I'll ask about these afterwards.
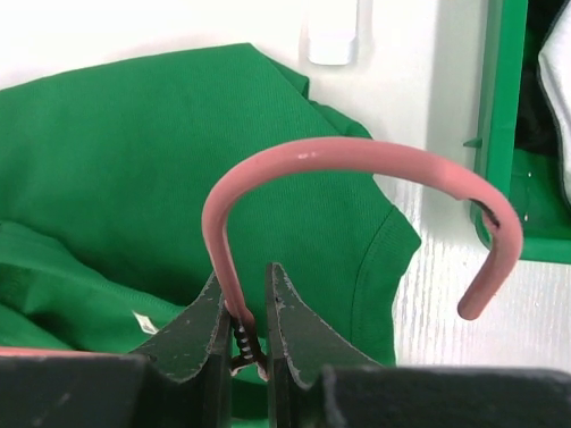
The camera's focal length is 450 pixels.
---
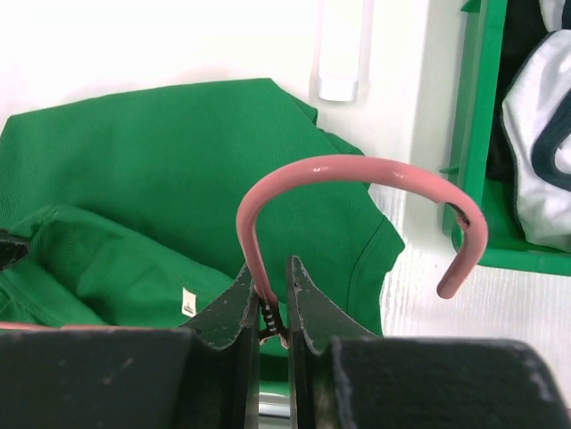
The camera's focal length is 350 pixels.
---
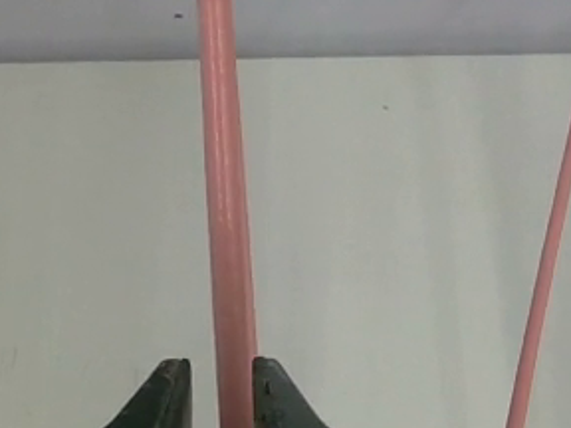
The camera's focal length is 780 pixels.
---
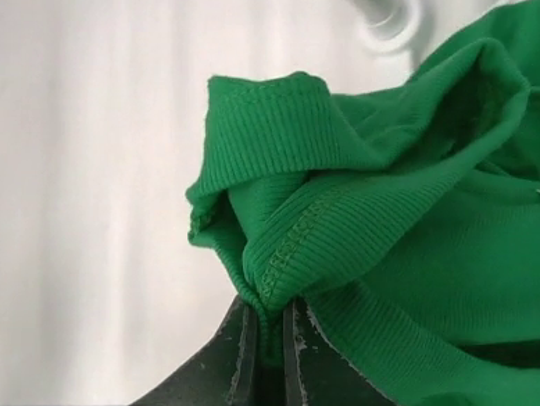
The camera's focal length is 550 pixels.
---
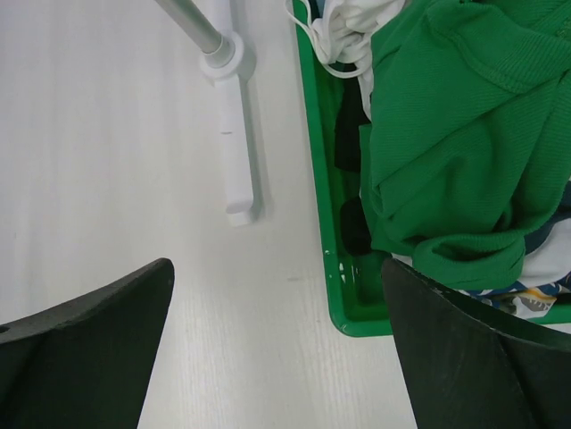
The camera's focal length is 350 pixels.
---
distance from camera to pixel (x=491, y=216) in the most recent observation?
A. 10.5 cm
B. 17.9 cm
B.
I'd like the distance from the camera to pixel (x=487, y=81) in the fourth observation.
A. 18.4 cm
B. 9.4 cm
A.
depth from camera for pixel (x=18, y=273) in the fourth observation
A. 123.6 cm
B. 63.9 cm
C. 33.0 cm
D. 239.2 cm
B.
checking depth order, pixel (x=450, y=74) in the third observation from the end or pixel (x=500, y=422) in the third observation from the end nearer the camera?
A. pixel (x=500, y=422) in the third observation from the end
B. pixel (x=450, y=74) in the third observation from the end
A.
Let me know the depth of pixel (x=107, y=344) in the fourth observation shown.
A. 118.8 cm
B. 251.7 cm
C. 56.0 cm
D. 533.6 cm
C.
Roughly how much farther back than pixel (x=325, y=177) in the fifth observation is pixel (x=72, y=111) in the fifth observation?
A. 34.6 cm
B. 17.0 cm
B.
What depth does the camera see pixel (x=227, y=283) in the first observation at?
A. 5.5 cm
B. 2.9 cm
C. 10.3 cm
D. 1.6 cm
C.
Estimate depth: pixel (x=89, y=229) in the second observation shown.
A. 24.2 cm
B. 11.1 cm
A.
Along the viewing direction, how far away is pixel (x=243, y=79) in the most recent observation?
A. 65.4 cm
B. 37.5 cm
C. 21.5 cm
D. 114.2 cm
B.
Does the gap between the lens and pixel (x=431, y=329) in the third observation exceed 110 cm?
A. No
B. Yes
A.
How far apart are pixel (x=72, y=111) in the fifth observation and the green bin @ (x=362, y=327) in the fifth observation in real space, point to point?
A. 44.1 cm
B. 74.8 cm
A.
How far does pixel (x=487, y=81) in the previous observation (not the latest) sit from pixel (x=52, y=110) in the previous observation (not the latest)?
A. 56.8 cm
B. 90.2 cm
A.
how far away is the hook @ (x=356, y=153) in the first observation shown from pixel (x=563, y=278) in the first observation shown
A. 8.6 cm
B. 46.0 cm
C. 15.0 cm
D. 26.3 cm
D.
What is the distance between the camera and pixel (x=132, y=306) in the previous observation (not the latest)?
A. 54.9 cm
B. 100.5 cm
A.
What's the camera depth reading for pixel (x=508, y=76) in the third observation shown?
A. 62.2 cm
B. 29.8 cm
A.
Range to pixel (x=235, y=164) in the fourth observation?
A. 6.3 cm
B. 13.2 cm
B.
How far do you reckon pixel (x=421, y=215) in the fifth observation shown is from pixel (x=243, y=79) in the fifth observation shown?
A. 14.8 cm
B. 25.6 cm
B.
